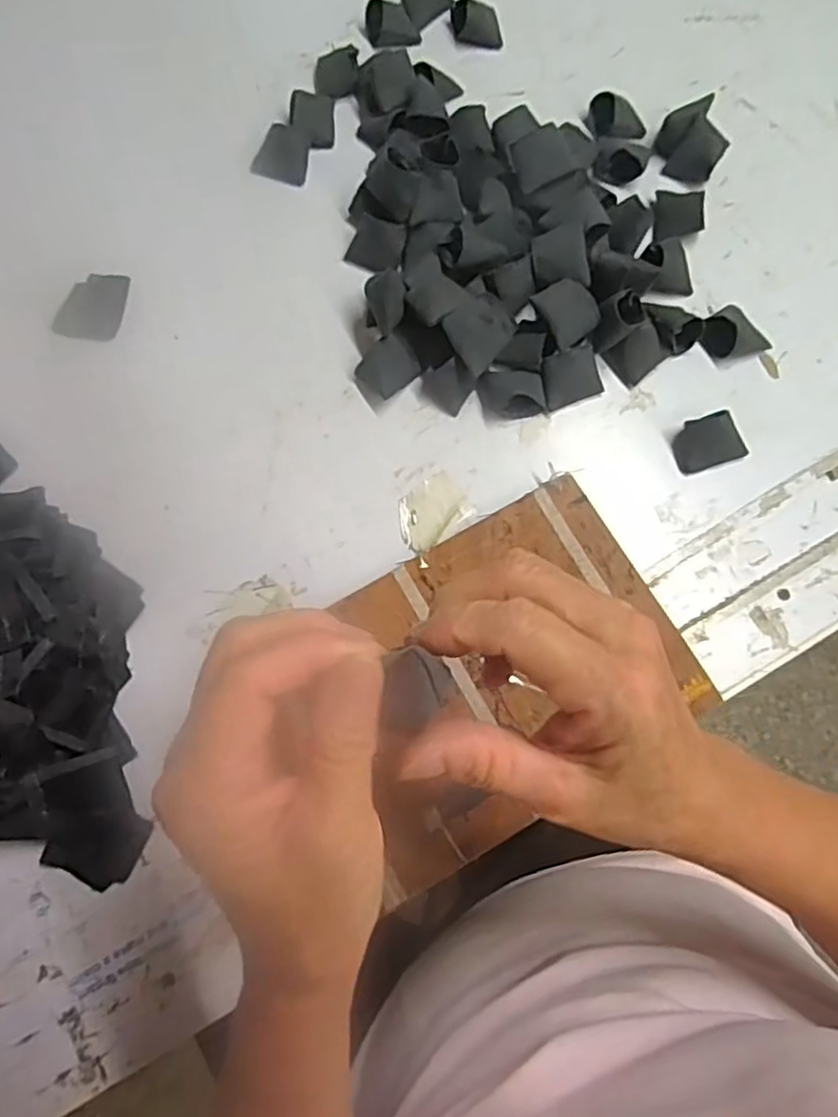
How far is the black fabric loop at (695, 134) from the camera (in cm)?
52.3
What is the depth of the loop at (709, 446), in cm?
46.9
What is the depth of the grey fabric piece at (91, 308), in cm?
51.8
